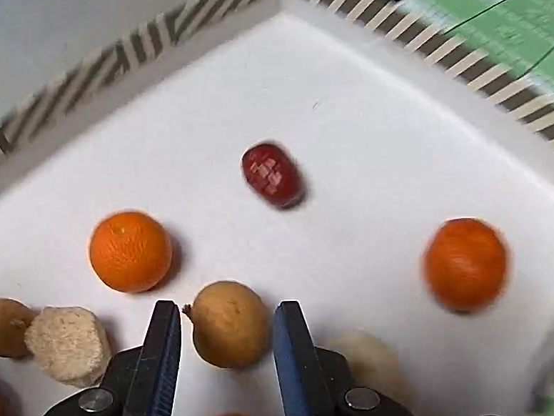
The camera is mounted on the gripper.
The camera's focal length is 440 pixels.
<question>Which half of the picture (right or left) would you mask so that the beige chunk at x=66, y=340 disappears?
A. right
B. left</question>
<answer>B.</answer>
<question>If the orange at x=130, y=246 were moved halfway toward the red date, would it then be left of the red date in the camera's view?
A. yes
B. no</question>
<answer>A.</answer>
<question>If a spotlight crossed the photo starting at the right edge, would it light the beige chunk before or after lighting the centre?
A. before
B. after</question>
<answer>B.</answer>
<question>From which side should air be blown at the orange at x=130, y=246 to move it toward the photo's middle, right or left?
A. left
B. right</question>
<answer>A.</answer>
